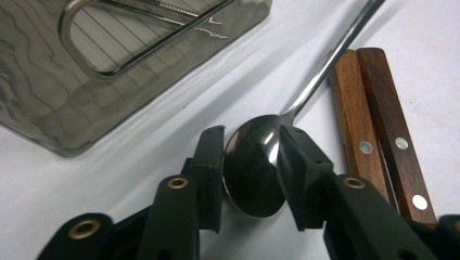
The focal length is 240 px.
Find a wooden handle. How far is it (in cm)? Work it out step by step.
Position in the image: (392, 130)
Edges: (380, 141), (408, 133)
Size in pixels = sqrt((408 - 380)**2 + (141 - 133)**2) = 29 px
Physical size ~ 1.4 cm
Depth = focal length * physical size / size in pixels = 240 * 1.4 / 29 = 11.6 cm
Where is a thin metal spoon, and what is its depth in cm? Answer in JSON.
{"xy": [251, 183], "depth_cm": 8.8}
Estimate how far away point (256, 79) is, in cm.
13.7
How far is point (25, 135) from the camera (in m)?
0.088
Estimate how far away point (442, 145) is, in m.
0.123
